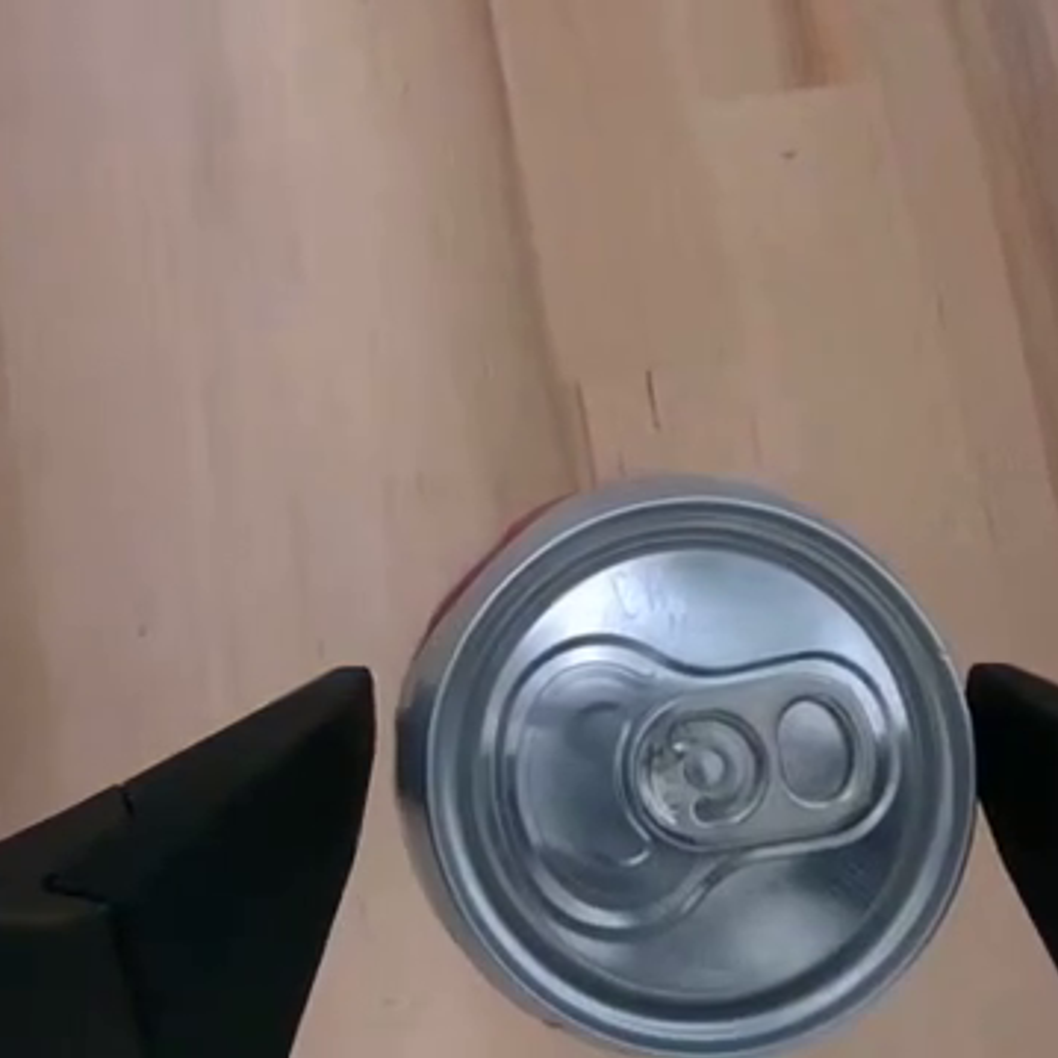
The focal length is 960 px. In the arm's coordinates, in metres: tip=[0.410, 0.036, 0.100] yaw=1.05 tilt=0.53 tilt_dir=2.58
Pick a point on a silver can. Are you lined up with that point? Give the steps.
Silver can: pixel (688, 726)
Going straight down, the gripper lands at: (684, 698)
Error right in the picture ≈ -0.002 m
Error up in the picture ≈ -0.003 m
Picture right, in the arm's axes = (cos(yaw), sin(yaw)) = (cos(1.05), sin(1.05)) = (0.498, 0.867)
Picture up, in the arm's axes = (-sin(yaw), cos(yaw)) = (-0.867, 0.498)
Move = error right × picture right + error up × picture up = -0.002 × (0.498, 0.867) + (-0.003) × (-0.867, 0.498) = (0.002, -0.003) m
Goal = tip + move = (0.410, 0.036) + (0.002, -0.003) = (0.412, 0.033) m
Length of the move = √(0.002² + (-0.003)²) = 0.004 m
Lined up (within 0.02 m)? 0.004 < 0.02, so yes
